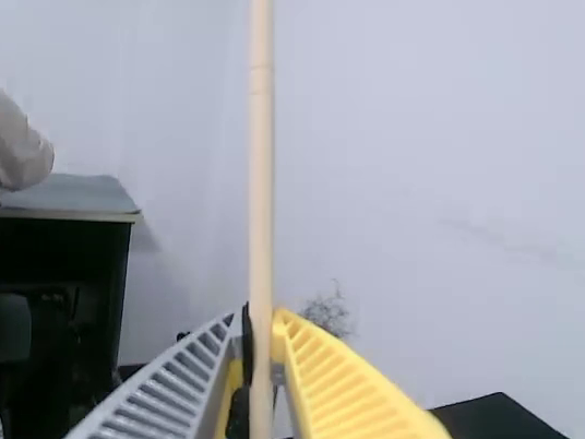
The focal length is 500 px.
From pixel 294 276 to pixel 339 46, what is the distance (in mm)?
472

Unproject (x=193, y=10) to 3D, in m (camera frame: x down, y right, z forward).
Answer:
(-0.543, -0.257, 1.301)

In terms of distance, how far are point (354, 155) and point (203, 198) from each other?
625 mm

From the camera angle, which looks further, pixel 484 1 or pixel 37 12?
pixel 37 12

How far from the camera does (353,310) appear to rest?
91.4cm

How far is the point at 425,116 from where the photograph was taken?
0.783 meters

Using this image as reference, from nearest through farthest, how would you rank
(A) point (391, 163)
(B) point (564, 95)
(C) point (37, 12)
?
1. (B) point (564, 95)
2. (A) point (391, 163)
3. (C) point (37, 12)

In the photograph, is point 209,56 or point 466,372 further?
point 209,56

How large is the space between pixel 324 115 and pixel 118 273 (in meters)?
0.722

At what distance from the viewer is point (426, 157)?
30.75 inches

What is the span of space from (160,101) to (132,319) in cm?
63.6

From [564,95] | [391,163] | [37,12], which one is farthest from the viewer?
[37,12]

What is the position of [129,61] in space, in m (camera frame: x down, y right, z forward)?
(-0.410, -0.425, 1.297)

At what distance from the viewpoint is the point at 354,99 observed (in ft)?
2.995

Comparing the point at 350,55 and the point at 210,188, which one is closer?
the point at 350,55

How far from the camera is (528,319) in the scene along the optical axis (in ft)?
2.143

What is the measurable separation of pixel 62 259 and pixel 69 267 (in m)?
0.026

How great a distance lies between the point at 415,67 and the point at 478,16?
0.118m

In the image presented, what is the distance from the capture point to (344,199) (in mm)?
937

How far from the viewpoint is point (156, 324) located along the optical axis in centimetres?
147.5

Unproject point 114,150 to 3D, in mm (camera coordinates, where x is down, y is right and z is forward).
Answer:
(-189, -486, 1348)

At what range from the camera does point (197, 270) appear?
57.44 inches

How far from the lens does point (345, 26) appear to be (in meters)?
0.935
